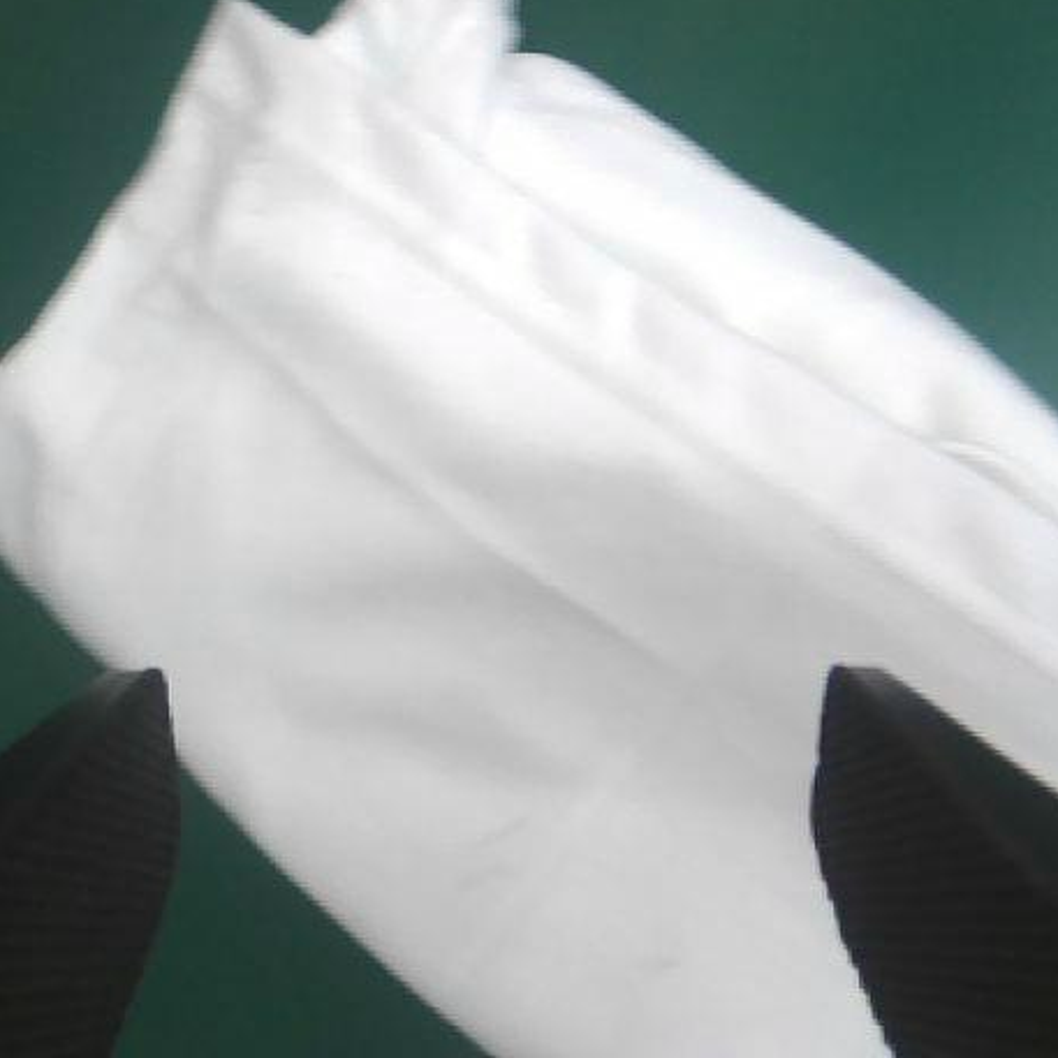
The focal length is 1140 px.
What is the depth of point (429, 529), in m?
0.261
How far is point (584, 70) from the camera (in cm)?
27.0
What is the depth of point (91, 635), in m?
0.290
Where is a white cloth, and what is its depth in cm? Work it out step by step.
Position in the image: (494, 461)
Edges: (346, 923), (858, 260)
Size in pixels = √((858 − 346)² + (923 − 260)²) = 838 px
True size ≈ 18.2 cm
Depth = focal length × true size ÷ size in pixels = 1140 × 18.2 ÷ 838 = 24.8 cm
